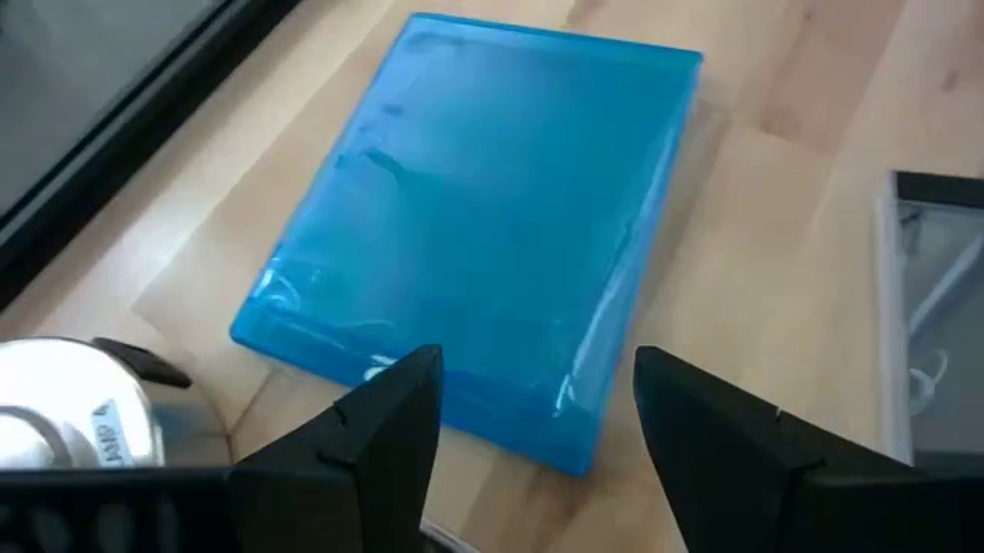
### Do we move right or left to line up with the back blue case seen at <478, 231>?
Left.

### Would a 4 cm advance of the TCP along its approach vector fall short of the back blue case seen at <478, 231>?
Yes.

